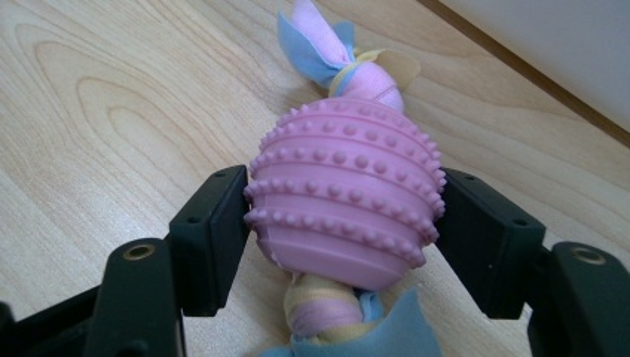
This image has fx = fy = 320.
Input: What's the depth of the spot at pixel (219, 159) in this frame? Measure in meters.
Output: 0.131
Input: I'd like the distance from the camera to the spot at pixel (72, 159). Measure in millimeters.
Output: 131
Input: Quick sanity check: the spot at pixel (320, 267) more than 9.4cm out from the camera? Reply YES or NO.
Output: NO
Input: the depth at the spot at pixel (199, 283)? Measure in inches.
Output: 2.8
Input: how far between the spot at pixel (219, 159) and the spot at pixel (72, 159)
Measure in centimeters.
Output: 6.0
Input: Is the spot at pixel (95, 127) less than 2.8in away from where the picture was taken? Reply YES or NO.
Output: NO
